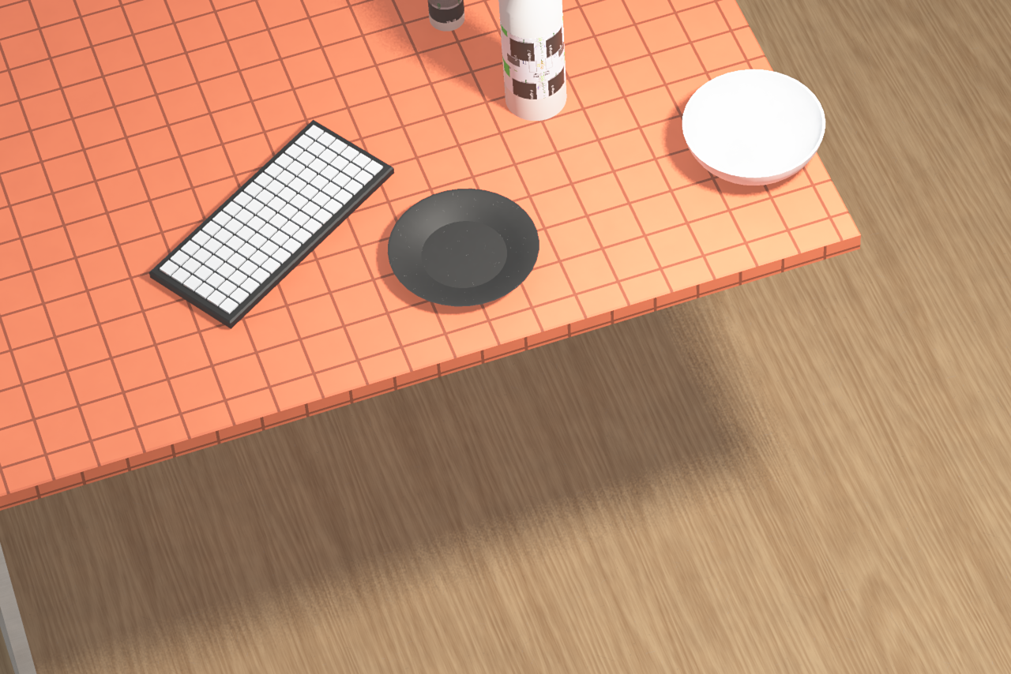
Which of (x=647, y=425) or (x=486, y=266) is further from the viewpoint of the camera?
(x=647, y=425)

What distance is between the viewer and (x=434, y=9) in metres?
4.53

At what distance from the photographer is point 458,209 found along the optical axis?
171.88 inches

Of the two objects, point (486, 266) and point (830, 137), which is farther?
point (830, 137)

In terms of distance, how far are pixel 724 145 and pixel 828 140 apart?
0.97 meters

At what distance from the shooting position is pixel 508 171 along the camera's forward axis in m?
4.41

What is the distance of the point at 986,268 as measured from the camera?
520.1cm

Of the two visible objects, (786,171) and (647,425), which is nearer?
(786,171)

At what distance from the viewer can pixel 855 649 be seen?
481.9 centimetres

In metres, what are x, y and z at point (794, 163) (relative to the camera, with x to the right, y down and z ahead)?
(0.349, -0.210, 4.383)

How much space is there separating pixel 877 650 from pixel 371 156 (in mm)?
999

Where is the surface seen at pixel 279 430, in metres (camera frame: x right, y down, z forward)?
(-0.317, 0.131, 5.083)

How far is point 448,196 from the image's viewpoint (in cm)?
437.0

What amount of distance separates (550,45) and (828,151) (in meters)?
1.08

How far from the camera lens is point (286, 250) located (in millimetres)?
4334

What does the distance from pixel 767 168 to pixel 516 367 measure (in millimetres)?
838

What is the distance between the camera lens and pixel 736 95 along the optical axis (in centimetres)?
443.4
